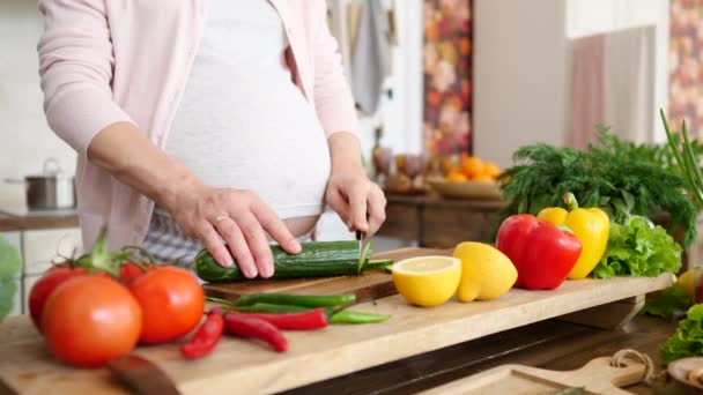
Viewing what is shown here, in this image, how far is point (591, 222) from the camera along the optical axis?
47.5 inches

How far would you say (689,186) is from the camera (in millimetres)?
1289

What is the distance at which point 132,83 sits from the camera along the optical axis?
135cm

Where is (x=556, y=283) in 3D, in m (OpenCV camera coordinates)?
(0.33, 0.14, 1.12)

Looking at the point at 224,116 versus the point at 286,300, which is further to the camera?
the point at 224,116

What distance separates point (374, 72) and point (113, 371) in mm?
3532

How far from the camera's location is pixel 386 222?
368cm

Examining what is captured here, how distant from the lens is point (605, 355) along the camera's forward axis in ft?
3.65

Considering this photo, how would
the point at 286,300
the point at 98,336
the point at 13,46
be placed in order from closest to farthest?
the point at 98,336, the point at 286,300, the point at 13,46

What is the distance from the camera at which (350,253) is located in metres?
1.17

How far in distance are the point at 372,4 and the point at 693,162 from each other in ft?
10.2

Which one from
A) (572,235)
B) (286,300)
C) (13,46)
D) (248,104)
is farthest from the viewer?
(13,46)

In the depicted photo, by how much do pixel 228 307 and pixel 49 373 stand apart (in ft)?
0.85

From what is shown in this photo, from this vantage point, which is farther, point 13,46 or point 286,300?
point 13,46

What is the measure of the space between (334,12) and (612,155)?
2736 mm

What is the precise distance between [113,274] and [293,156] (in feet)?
2.20

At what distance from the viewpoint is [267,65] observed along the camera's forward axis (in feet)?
4.77

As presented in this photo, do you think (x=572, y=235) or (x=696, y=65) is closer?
(x=572, y=235)

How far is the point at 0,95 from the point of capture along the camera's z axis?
3154mm

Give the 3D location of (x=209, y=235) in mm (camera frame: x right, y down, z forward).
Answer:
(-214, 57, 1068)

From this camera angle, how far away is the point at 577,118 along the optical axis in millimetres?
4668

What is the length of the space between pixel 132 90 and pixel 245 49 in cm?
24

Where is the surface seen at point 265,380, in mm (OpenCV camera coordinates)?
(-89, 189, 728)
